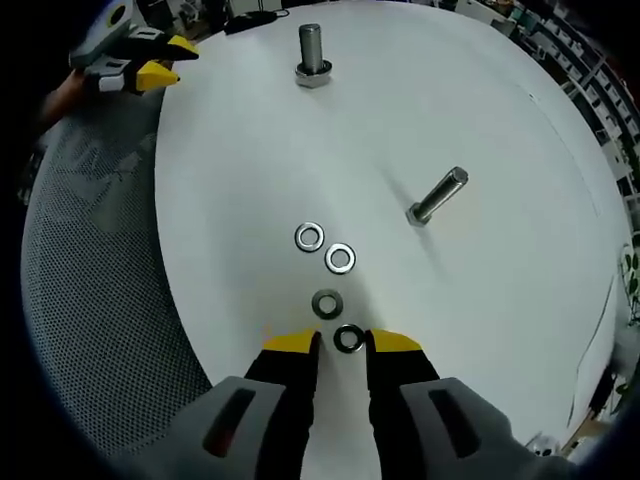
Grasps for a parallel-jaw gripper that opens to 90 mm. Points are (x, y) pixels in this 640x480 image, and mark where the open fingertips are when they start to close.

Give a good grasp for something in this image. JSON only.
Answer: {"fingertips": [[431, 237], [439, 168]]}

